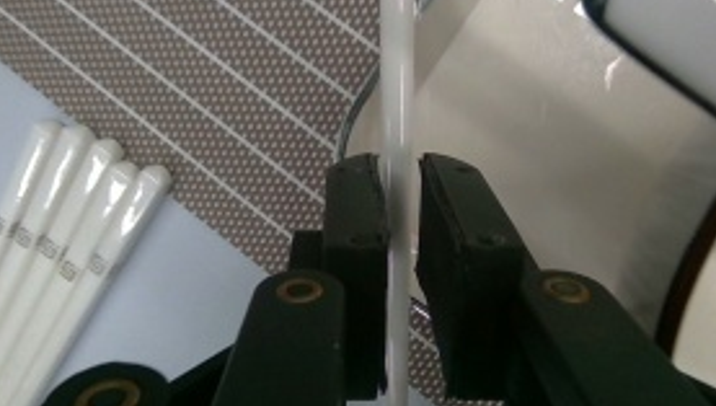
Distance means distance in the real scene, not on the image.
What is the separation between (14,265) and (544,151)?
0.472 feet

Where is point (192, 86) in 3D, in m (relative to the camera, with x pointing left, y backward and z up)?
(0.042, -0.142, 0.030)

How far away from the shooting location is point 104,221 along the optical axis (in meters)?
0.148

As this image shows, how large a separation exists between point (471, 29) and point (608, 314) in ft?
0.253

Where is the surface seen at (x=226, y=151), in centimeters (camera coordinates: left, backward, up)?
(3.4, -14.4, 1.3)

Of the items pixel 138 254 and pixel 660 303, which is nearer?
pixel 660 303

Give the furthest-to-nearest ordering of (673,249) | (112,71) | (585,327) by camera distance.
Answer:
(112,71) > (673,249) > (585,327)

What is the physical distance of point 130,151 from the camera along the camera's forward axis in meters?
0.149

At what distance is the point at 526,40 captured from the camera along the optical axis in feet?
0.400

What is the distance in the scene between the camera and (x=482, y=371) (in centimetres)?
7.6

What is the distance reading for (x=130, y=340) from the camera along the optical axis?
16.1 cm

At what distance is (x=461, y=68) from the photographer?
12.6cm

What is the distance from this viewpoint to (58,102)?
151 millimetres

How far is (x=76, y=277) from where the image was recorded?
0.153 meters

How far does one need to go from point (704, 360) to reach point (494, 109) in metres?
0.066

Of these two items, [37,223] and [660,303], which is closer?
[660,303]

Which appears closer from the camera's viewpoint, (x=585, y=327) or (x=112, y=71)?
(x=585, y=327)

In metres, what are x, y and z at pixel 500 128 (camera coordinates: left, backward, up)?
(-0.032, -0.127, 0.017)

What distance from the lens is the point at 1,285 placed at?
159mm

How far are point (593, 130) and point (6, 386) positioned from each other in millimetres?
176

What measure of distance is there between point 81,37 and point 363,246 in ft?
0.375

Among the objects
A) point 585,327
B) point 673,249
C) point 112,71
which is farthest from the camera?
point 112,71

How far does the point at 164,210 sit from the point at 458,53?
0.286 ft
